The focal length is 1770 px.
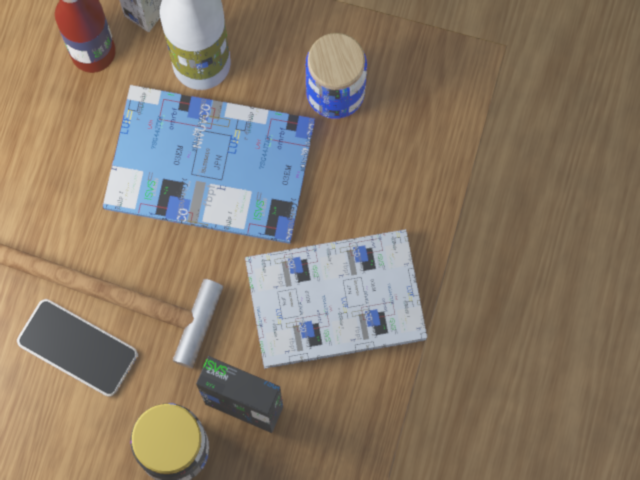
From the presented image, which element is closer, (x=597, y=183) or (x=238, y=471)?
(x=238, y=471)

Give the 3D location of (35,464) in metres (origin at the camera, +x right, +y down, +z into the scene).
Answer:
(-0.353, 0.279, 2.194)

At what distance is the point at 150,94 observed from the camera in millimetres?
2295

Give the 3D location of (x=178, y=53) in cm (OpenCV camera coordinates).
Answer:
(-17.5, -23.1, 218.7)

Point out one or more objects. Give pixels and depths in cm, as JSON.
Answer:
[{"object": "jar", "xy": [170, 442], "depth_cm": 209.1}, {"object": "box", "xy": [240, 394], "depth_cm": 204.1}]

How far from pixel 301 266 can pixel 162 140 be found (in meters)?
0.25

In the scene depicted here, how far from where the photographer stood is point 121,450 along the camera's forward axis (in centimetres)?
219.8

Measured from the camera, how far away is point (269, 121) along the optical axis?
228.7 centimetres

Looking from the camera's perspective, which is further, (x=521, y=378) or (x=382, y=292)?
(x=521, y=378)

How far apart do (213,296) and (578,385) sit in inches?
41.24

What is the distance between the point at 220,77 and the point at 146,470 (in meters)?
0.53

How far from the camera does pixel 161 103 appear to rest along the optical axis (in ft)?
7.52

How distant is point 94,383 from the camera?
220.9 centimetres

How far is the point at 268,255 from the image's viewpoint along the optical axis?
2.24 metres

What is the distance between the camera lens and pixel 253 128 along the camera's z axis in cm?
228.4

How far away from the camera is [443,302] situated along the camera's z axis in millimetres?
3104

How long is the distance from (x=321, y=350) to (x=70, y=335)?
0.32m

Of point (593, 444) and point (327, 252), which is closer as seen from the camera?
point (327, 252)
